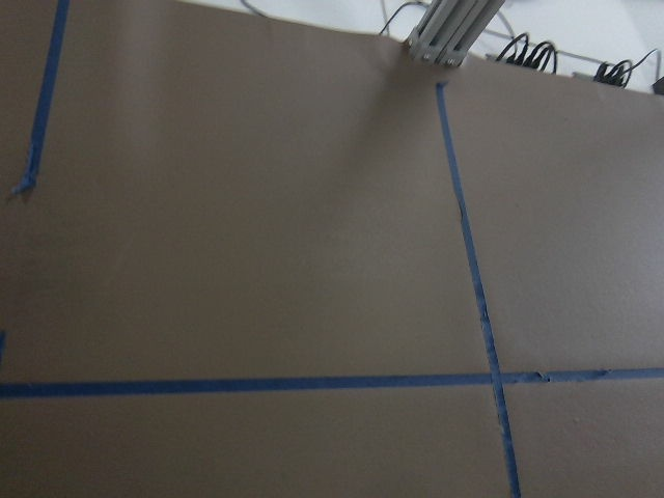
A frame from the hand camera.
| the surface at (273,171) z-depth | 45 cm |
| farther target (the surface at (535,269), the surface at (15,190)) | the surface at (535,269) |
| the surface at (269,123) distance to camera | 47 cm |
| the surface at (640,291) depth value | 54 cm |
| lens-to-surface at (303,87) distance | 50 cm |
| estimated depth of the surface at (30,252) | 36 cm |
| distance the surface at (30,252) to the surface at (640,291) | 60 cm |
